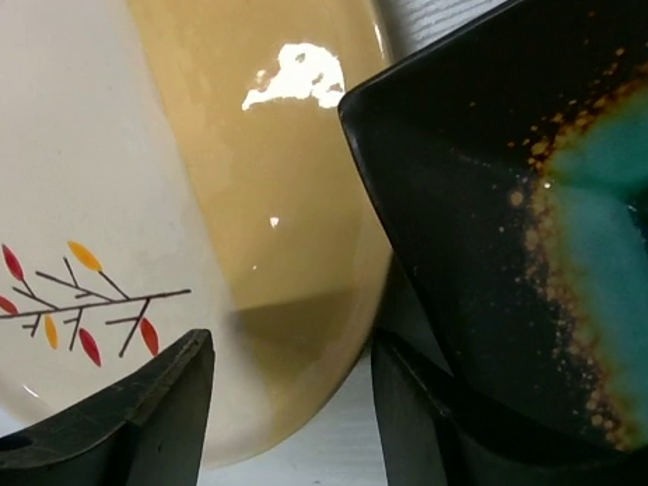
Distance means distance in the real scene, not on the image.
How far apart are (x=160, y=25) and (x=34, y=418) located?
0.546 feet

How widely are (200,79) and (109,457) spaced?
0.342ft

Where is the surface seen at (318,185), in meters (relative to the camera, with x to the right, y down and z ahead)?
(-0.002, -0.014, 0.141)

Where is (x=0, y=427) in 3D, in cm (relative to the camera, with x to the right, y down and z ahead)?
(-14.2, 8.1, 22.9)

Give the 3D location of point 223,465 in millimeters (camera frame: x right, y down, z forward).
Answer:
(-34, 76, 183)

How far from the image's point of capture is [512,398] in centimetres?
11.8

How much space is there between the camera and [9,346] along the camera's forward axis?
210mm

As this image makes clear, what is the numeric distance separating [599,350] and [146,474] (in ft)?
0.299

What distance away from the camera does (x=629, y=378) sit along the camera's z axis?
0.115 m

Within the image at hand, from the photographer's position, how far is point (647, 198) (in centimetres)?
10.8

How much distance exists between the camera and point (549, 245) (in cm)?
11.1

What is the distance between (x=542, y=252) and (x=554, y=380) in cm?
2.8

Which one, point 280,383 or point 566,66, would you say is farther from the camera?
point 280,383

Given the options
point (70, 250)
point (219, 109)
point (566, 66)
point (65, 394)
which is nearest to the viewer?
point (566, 66)

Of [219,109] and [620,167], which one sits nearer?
[620,167]

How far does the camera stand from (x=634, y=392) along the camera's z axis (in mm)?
116

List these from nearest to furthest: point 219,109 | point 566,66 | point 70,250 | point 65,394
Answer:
point 566,66 < point 219,109 < point 70,250 < point 65,394

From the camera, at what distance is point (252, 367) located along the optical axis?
0.168 metres

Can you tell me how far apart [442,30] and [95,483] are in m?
0.109

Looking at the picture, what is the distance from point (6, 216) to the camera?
18.8 cm

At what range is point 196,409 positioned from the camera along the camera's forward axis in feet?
0.404

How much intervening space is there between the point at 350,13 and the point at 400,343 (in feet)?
0.252
